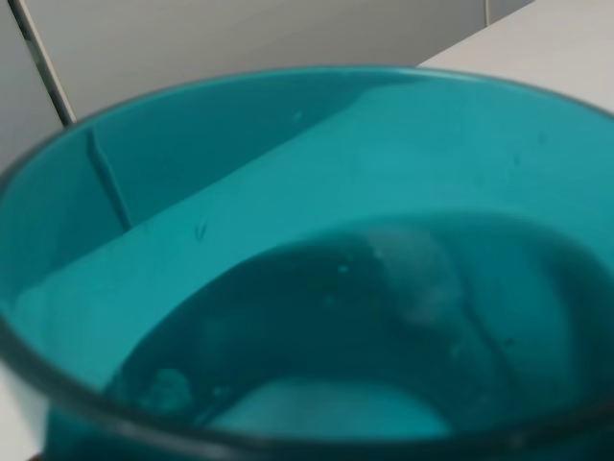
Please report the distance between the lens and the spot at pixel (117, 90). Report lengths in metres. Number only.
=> 0.407
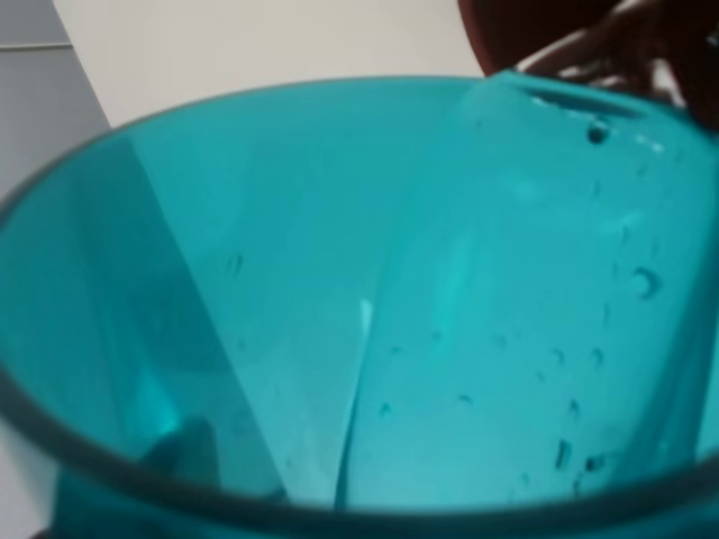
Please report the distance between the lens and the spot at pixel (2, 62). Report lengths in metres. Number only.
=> 0.545
